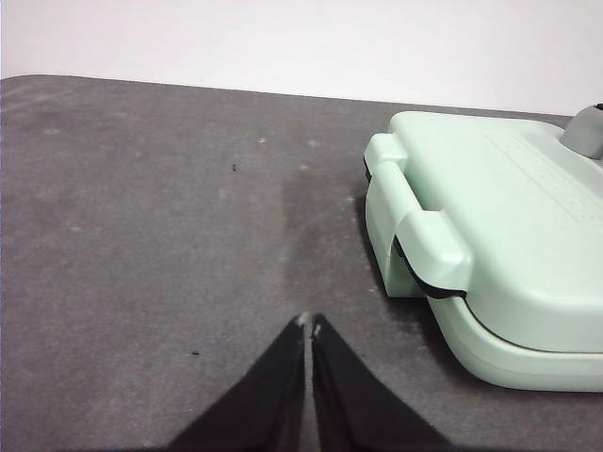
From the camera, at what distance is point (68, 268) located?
11.79 inches

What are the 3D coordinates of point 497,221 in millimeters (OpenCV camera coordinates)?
(104, -3, 238)

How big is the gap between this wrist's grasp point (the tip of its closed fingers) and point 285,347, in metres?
0.03

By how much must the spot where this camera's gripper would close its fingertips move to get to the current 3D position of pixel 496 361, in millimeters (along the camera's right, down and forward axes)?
(91, 37, 89)

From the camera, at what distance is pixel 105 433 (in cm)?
20.7

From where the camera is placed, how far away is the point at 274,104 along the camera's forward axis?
0.64 m

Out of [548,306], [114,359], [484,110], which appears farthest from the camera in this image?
[484,110]

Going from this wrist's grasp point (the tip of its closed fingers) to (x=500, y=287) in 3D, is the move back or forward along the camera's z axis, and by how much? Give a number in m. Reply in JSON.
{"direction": "forward", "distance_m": 0.079}

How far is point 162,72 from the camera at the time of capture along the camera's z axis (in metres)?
0.66

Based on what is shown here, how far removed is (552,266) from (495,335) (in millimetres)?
44

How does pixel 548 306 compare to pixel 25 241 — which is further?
pixel 25 241

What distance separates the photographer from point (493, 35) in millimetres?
663

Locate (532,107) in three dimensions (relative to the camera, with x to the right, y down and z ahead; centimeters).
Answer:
(38.3, -20.3, 73.5)

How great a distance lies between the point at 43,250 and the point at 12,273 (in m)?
0.03

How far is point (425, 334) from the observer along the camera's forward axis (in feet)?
0.92

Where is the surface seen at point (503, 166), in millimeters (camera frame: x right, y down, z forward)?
(137, -42, 301)

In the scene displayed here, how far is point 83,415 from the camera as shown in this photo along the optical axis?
0.21m

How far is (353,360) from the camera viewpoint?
93 millimetres

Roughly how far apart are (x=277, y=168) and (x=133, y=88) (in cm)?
32.1

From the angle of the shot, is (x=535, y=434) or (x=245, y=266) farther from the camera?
(x=245, y=266)

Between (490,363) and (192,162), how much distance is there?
1.144ft

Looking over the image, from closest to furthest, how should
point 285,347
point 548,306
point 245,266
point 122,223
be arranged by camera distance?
point 285,347, point 548,306, point 245,266, point 122,223

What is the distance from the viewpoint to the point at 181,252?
32.6 centimetres

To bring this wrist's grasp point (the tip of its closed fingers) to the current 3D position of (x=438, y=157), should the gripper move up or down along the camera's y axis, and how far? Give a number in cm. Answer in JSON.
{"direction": "up", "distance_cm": 7.9}

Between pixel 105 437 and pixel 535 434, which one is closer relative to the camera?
pixel 105 437

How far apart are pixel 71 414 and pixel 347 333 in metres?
0.16

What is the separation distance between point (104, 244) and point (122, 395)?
0.14 meters
